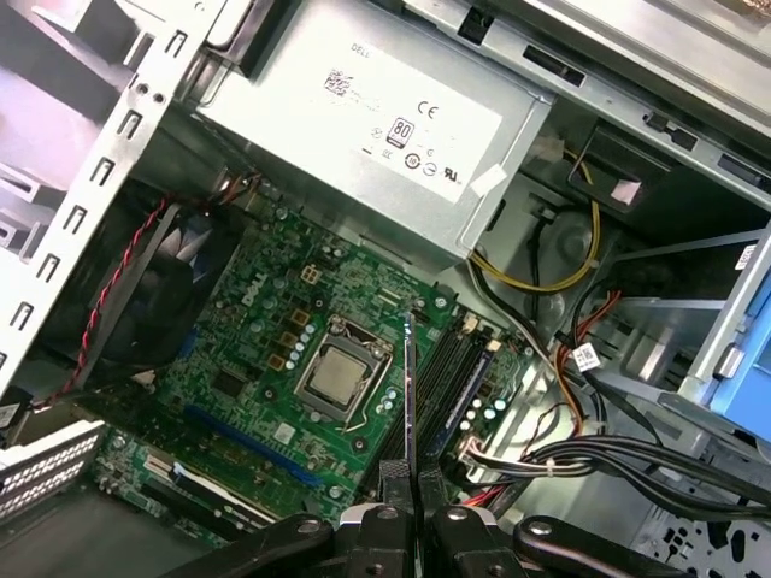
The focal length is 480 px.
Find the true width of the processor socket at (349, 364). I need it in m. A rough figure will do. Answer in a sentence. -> I'd say 0.05m.
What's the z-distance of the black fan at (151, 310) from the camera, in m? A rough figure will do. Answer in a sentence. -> It's roughly 0.24m from the lens.
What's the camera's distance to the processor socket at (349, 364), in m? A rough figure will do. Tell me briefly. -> Maybe 0.34m.
